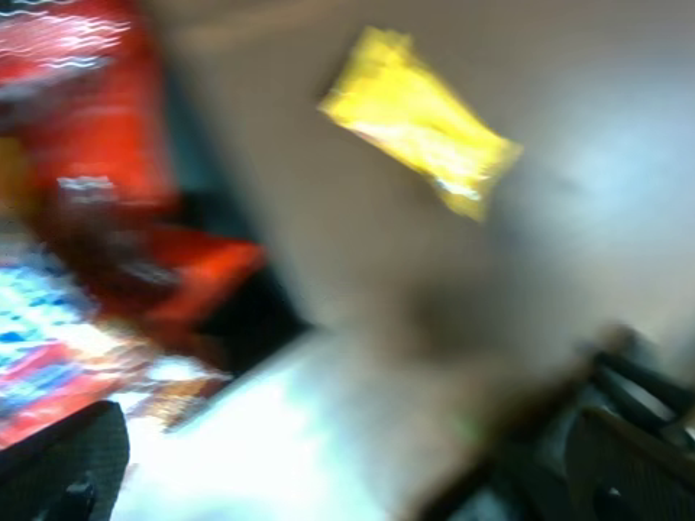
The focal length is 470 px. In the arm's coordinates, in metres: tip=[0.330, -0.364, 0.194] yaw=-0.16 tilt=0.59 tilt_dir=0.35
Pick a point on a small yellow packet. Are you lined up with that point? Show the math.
Small yellow packet: pixel (391, 102)
Spot straight below the gripper: (179, 282)
Gap right in the picture ≈ 0.133 m
Gap up in the picture ≈ 0.095 m
Picture right, in the arm's axes = (cos(yaw), sin(yaw)) = (cos(-0.16), sin(-0.16)) = (0.987, -0.159)
Picture up, in the arm's axes = (-sin(yaw), cos(yaw)) = (0.159, 0.987)
Move = gap right · picture right + gap up · picture up = 0.133 · (0.987, -0.159) + 0.095 · (0.159, 0.987) = (0.146, 0.073) m
New position = tip + move = (0.330, -0.364) + (0.146, 0.073) = (0.476, -0.291) m
Length of the move = √(0.146² + 0.073²) = 0.163 m
Lined up (within 0.02 m)? 0.163 ≥ 0.02, so no
